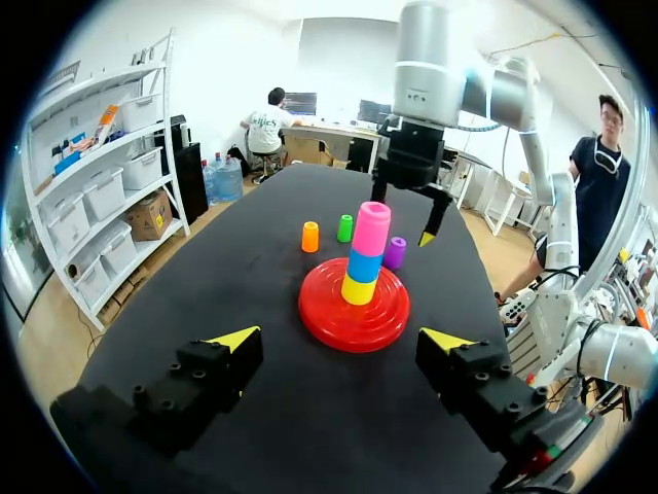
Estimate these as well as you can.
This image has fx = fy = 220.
Suppose a cable pulls the purple cylinder at (394, 256) and the pink cylinder at (373, 220) toward the lens at the same speed. Does the pink cylinder at (373, 220) arrive first?
[a] no
[b] yes
b

Would a camera move just long enough to touch the purple cylinder at (394, 256) be too short to touch the pink cylinder at (373, 220)?
[a] no
[b] yes
a

